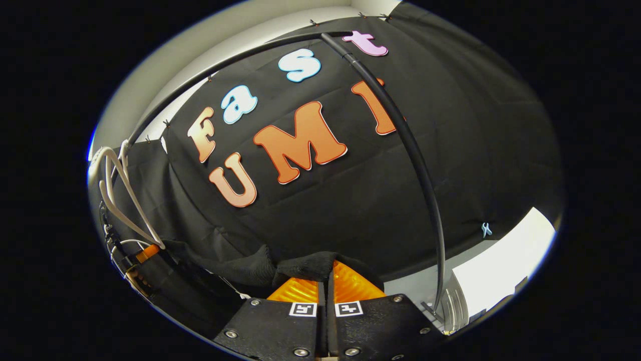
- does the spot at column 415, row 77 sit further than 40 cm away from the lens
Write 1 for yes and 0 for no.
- 1
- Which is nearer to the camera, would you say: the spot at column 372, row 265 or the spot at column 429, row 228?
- The spot at column 429, row 228
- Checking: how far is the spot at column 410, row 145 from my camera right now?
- 19.1 cm
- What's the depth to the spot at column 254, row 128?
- 71.0 cm
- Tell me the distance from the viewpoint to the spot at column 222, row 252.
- 80.8 cm
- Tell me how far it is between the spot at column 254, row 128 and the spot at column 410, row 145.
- 74.5 cm
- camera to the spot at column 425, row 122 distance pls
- 60.6 cm
